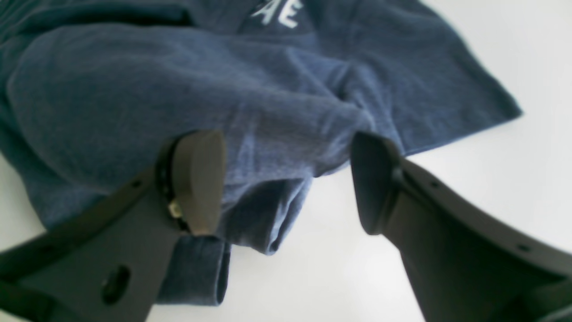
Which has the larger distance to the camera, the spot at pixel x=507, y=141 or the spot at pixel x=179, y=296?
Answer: The farther one is the spot at pixel x=507, y=141.
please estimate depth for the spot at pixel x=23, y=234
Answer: Roughly 178 millimeters.
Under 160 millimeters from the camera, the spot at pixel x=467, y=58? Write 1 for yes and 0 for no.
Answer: 0
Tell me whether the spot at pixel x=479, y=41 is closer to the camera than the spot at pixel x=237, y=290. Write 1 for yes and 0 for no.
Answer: 0
